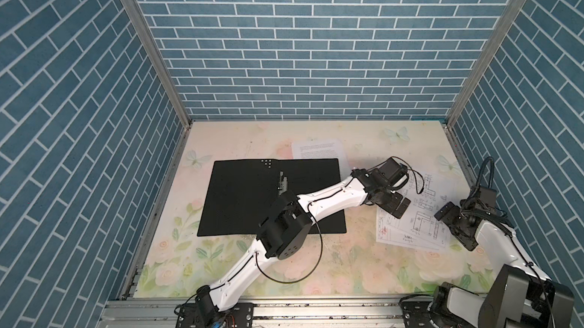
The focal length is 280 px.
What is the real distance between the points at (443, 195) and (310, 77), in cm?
66.8
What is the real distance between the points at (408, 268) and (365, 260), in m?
0.129
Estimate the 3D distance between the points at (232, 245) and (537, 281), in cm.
75.6
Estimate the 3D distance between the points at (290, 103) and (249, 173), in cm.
35.8
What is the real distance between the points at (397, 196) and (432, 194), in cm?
27.0
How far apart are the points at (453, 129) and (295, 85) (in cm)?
75.9
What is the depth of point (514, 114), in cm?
89.4
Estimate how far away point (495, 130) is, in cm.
99.2
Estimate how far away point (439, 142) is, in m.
1.191
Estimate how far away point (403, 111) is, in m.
1.254
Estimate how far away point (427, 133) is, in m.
1.228
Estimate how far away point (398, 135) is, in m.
1.195
